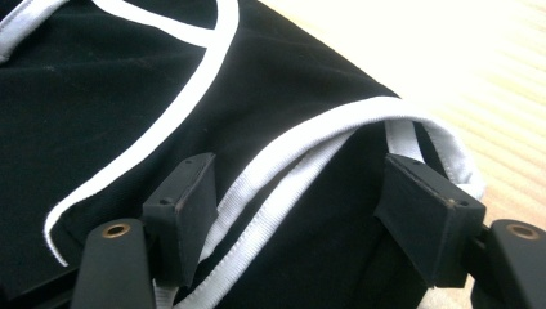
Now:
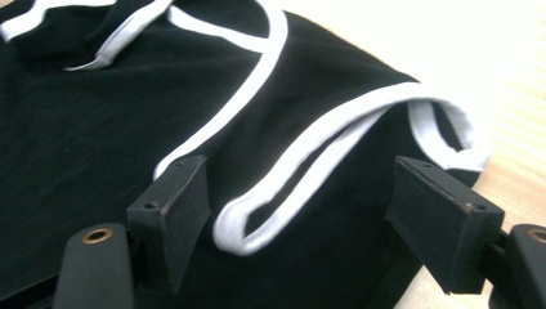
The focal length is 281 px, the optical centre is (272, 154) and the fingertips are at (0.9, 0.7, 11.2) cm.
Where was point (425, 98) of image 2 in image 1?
[406, 116]
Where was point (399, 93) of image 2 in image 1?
[377, 109]
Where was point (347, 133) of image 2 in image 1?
[313, 154]
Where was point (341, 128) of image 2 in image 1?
[309, 148]
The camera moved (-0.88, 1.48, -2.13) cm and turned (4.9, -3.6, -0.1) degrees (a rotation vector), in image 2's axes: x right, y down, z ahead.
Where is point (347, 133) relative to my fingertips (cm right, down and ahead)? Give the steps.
Same point in image 1: (313, 154)
Lens distortion: small
Corrected for the turn = (313, 154) rotated by (-4.9, 3.6, 0.1) degrees = (331, 178)
Disparity in y = 178 - 133 = 45 px
Pixels from centre = 178 - 154 = 24 px
Depth = (focal length * move down - pixels from centre * move ahead) / disparity = (281 * 1.48 - 24 * (-2.13)) / 45 = (415.88 - (-51.12)) / 45 = 467 / 45 = 10.4 cm
Right of the camera = (x - centre x) * depth / focal length = (347 - 272) * 10.4 / 281 = 2.8 cm
Down from the camera = (y - centre y) * depth / focal length = (133 - 154) * 10.4 / 281 = -0.8 cm
From the fingertips = (right, down, depth) - fingertips = (2.8, -0.8, 10.4) - (0.9, 0.7, 11.2) = (1.9, -1.5, -0.8) cm
Between the fingers? maybe
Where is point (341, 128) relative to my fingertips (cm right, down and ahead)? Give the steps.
Same point in image 1: (309, 148)
Lens distortion: small
Corrected for the turn = (309, 148) rotated by (-4.9, 3.6, 0.1) degrees = (327, 172)
Disparity in y = 172 - 128 = 44 px
Pixels from centre = 172 - 154 = 18 px
Depth = (focal length * move down - pixels from centre * move ahead) / disparity = (281 * 1.48 - 18 * (-2.13)) / 44 = (415.88 - (-38.34)) / 44 = 454.22 / 44 = 10.3 cm
Right of the camera = (x - centre x) * depth / focal length = (341 - 272) * 10.3 / 281 = 2.5 cm
Down from the camera = (y - centre y) * depth / focal length = (128 - 154) * 10.3 / 281 = -1.0 cm
From the fingertips = (right, down, depth) - fingertips = (2.5, -1.0, 10.3) - (0.9, 0.7, 11.2) = (1.6, -1.7, -0.9) cm
Between the fingers? no
